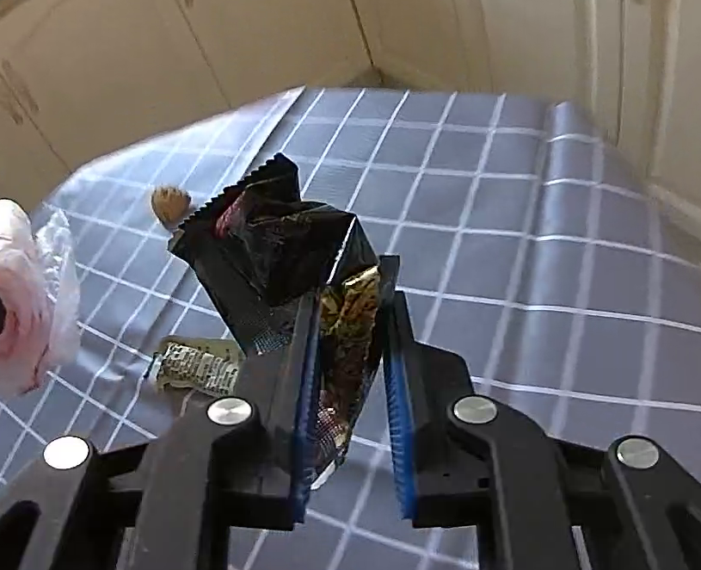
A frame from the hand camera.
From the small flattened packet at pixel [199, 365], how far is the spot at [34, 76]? 1026 mm
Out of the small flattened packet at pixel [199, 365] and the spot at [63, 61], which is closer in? the small flattened packet at pixel [199, 365]
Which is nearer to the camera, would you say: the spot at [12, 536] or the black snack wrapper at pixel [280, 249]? the spot at [12, 536]
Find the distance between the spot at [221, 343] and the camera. 265 mm
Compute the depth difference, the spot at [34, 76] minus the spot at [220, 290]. 788 mm
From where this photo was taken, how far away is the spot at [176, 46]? 1092 mm
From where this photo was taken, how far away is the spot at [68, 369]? 290 mm
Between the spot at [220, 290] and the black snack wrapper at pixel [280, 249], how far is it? 25 mm
